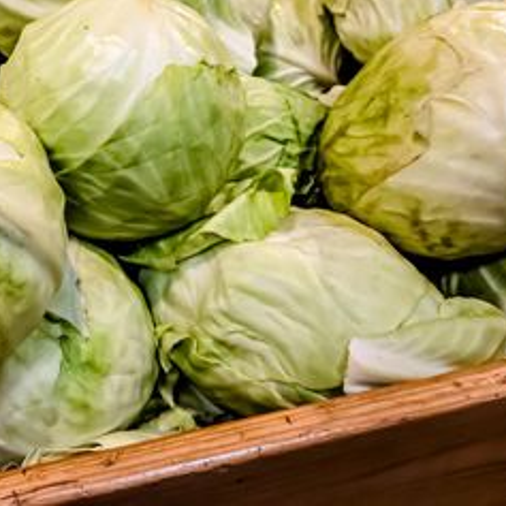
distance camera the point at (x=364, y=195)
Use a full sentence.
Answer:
From where the picture was taken, the point at (x=364, y=195) is about 99 cm away.
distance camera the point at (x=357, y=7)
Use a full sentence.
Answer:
From where the picture was taken, the point at (x=357, y=7) is about 109 cm away.
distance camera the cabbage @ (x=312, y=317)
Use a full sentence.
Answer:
From where the picture was taken, the cabbage @ (x=312, y=317) is about 94 cm away.
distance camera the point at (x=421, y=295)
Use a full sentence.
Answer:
From where the picture was taken, the point at (x=421, y=295) is about 95 cm away.
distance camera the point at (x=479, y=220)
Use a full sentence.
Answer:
From where the picture was taken, the point at (x=479, y=220) is about 96 cm away.
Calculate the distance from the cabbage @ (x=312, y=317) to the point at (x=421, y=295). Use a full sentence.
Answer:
The direct distance between the cabbage @ (x=312, y=317) and the point at (x=421, y=295) works out to 7 cm.
